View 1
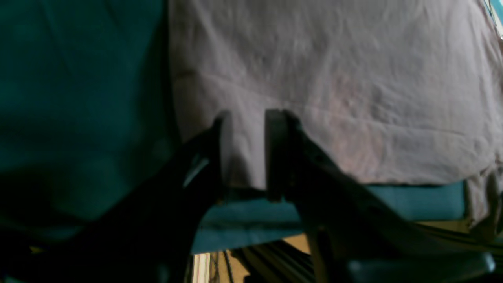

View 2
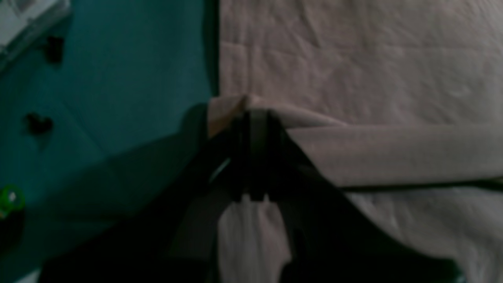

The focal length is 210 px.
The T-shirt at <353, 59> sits 14.4 cm from the camera.
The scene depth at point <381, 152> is 12.5 cm.
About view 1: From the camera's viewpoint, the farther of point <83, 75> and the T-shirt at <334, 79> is the T-shirt at <334, 79>.
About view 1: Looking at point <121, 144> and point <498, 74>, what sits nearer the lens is point <121, 144>.
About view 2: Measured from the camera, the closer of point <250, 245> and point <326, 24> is point <250, 245>.
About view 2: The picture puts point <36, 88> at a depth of 12.4 cm.
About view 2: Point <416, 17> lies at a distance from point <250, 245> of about 19.5 cm.
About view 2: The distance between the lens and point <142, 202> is 11.6 cm.
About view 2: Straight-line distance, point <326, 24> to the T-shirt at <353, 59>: 3.2 cm.
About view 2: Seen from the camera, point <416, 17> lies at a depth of 15.5 cm.
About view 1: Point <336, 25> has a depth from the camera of 22.5 cm.
